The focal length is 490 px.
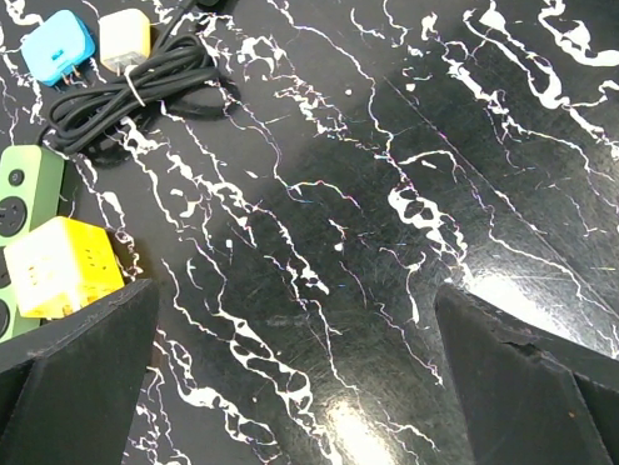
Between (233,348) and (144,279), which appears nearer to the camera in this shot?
(233,348)

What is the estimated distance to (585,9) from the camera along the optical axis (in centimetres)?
35.7

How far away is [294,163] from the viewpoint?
15.47 inches

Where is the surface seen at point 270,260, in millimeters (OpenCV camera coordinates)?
(-30, 22, 383)

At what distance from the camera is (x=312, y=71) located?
1.326 feet

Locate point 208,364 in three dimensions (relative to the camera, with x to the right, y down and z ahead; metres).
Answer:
(-0.079, 0.103, 0.380)

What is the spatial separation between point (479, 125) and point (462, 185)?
0.047 m

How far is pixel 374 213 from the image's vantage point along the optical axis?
36.9 centimetres

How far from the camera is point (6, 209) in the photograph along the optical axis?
42.2cm

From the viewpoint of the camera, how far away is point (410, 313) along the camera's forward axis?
1.144 ft

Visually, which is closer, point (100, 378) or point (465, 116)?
point (100, 378)

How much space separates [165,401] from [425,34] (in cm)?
35.6

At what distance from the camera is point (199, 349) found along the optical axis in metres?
0.384

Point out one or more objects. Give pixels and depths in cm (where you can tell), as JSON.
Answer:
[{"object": "tabletop", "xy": [403, 180], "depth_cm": 36.8}, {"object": "cream adapter", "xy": [128, 39], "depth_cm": 42.9}, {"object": "black cord", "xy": [140, 93]}, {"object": "sky-blue adapter", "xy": [59, 46], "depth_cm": 46.0}, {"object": "green strip", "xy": [16, 199], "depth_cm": 42.1}, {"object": "yellow cube", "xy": [64, 280], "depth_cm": 35.9}]

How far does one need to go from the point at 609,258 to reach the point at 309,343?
0.214 metres

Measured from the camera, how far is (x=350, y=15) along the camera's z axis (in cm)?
40.5

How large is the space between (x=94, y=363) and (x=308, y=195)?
0.951 feet

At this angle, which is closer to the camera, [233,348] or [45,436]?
[45,436]
